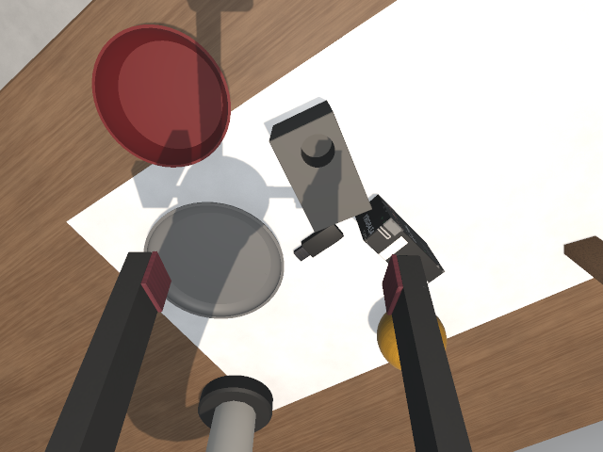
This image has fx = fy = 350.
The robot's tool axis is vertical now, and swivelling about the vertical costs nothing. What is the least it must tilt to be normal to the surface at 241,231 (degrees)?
0
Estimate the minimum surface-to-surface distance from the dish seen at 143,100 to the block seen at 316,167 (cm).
3
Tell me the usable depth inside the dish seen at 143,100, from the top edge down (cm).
2
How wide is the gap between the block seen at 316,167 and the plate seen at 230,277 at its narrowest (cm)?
4
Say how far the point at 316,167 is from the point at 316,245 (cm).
10
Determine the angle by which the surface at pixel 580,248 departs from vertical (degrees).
0
